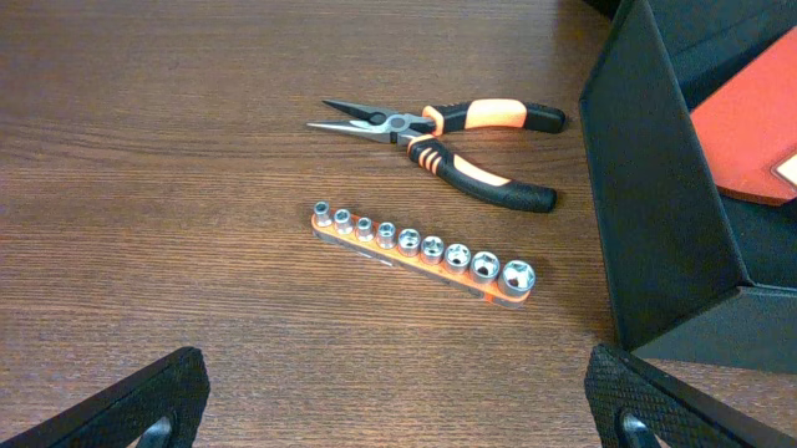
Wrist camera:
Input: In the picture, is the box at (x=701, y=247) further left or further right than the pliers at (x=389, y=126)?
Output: right
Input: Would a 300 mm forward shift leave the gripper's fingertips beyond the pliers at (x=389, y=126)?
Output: yes
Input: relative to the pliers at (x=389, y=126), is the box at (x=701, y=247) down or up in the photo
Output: down
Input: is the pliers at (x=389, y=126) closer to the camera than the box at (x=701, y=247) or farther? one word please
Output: farther
